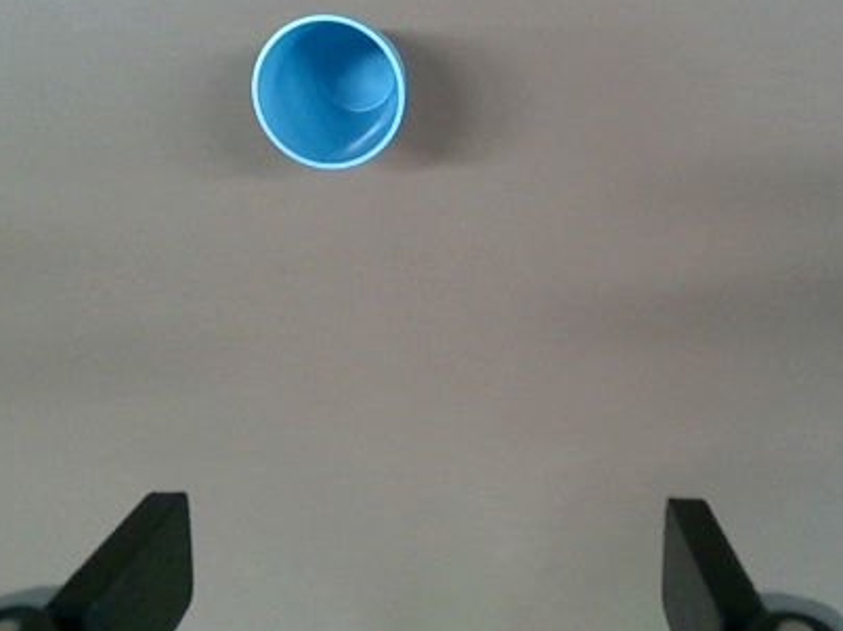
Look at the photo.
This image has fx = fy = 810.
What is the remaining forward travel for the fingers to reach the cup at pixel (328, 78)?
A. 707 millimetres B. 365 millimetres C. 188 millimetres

B

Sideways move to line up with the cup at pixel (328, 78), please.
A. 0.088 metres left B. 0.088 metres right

A

